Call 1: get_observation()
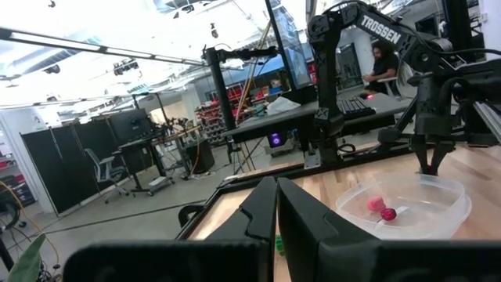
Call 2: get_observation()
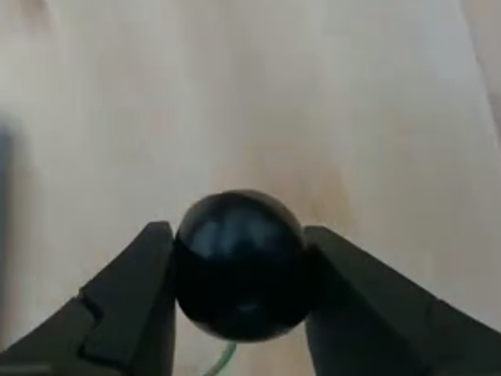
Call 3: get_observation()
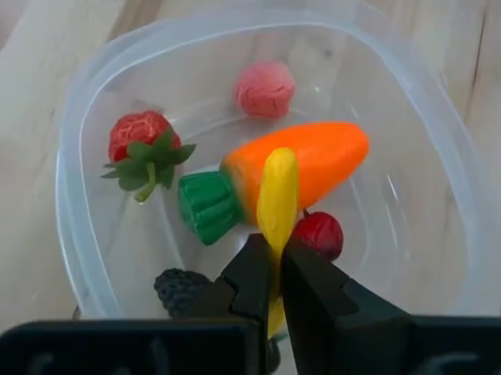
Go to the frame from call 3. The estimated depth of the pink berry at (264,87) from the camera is one hundred seventy-four millimetres.
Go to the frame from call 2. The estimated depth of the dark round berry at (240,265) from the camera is ninety-three millimetres.
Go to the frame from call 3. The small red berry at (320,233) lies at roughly one hundred sixty-six millimetres from the camera.
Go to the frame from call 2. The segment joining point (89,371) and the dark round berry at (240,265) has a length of forty-two millimetres.
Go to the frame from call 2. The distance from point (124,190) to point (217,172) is forty-one millimetres.
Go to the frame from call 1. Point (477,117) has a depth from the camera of six hundred millimetres.
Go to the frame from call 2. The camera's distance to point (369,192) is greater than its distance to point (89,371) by one hundred sixty-three millimetres.
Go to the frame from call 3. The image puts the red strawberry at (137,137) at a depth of one hundred forty-three millimetres.
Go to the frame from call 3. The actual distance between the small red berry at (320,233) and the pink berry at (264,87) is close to seventy-nine millimetres.
